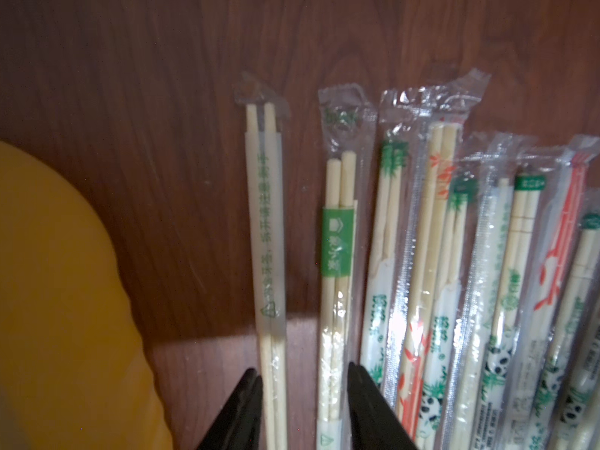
Operator: What's the z-distance of the surface at (531, 377) from the camera?
Robot: Approx. 5.4 inches.
Operator: Please estimate how far the surface at (505, 20) lies from the surface at (237, 322).
Robot: Approx. 6.1 inches.
Operator: what depth is the surface at (230, 425) at
Robot: Approx. 2.5 inches.
Operator: If I'm looking through this camera, how far away is the surface at (505, 20)?
Robot: Approx. 3.7 inches.
Operator: how far is the surface at (135, 137) from the surface at (374, 135) in real life
Robot: Approx. 3.4 inches.
Operator: depth of the surface at (374, 135)
Robot: Approx. 3.9 inches.
